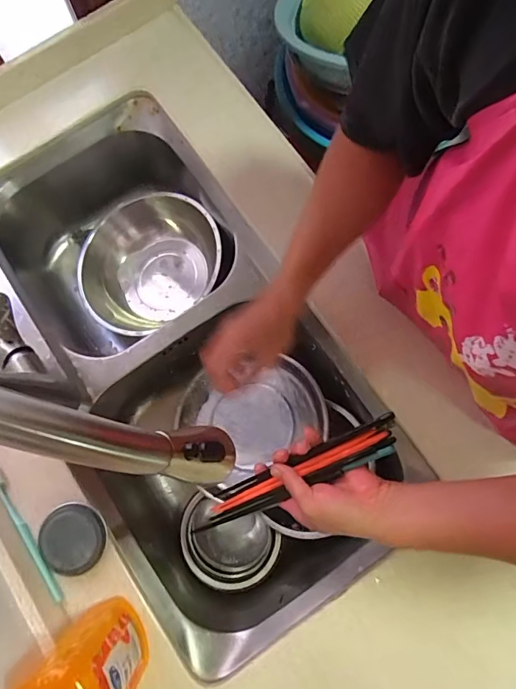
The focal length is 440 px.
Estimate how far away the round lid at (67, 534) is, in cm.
54.3
